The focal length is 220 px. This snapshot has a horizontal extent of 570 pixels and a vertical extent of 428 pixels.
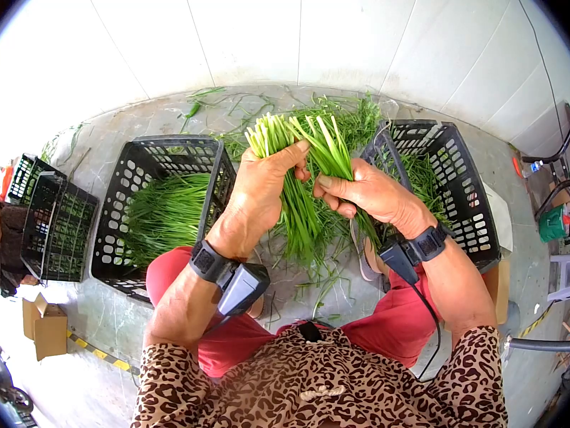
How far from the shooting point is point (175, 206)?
0.64 metres

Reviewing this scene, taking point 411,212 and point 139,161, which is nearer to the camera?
point 411,212

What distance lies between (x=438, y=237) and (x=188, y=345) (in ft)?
1.12

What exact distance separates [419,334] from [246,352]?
0.30m

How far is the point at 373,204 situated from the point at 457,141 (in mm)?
607

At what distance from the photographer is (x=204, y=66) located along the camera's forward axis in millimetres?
752

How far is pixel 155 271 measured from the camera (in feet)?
0.91

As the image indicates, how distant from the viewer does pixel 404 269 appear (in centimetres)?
25.3

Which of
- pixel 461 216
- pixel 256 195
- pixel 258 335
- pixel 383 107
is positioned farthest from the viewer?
pixel 383 107

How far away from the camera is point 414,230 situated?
23.6 cm

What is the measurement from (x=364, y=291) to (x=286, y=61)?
94.0 cm

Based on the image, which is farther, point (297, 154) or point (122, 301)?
point (122, 301)

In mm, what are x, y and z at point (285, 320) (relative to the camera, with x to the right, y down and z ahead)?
(3, 336, 635)

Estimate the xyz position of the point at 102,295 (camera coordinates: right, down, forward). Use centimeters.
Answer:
(-76.4, 33.4, 63.1)

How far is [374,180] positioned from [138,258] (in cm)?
72.7

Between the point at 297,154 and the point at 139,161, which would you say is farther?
the point at 139,161

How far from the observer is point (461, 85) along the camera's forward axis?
27.22 inches

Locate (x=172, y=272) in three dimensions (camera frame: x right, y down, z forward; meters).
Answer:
(-0.159, 0.082, 0.273)

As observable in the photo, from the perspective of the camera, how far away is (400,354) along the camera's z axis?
0.912 feet

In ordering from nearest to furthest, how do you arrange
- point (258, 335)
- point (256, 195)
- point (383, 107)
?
point (256, 195) → point (258, 335) → point (383, 107)

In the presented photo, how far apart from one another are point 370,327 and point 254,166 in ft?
1.15

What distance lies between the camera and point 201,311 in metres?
0.23

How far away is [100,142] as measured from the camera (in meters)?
0.82
